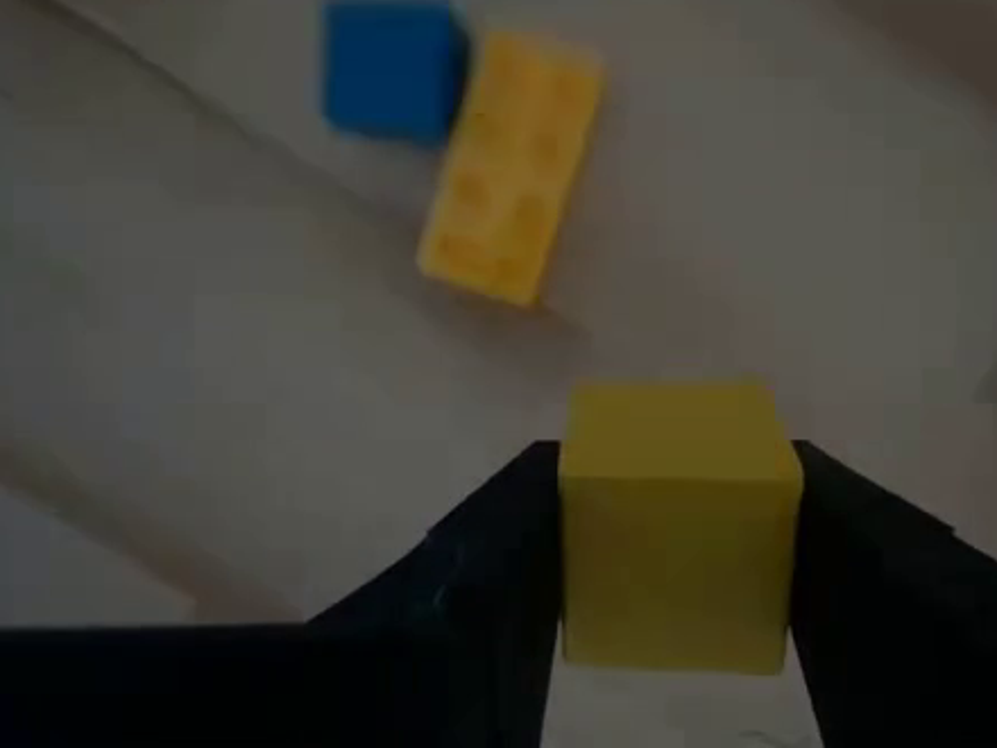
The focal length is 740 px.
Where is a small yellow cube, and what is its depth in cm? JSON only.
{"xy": [678, 524], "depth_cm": 8.7}
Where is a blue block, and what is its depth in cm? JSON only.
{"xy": [390, 69], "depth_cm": 17.4}
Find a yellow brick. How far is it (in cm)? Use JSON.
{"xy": [510, 164], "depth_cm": 18.5}
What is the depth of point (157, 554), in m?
0.229
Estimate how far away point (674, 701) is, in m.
0.231
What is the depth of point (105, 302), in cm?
21.6
